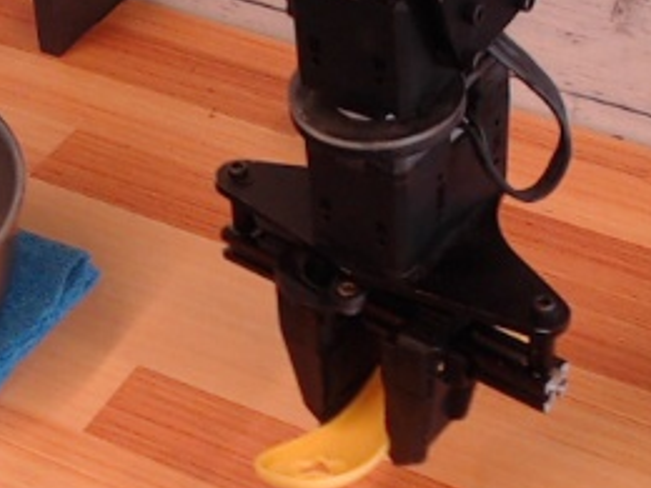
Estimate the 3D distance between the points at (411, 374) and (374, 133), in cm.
7.0
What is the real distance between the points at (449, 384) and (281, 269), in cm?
5.2
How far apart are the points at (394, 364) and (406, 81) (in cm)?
8.3
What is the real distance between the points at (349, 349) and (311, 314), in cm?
2.9
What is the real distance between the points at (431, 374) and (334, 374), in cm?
4.7
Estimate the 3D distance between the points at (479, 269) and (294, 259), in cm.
5.2
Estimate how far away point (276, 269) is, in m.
0.386
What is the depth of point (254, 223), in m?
0.403
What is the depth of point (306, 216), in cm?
37.8
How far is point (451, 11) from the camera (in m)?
0.306
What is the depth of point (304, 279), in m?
0.383
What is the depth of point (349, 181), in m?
0.347
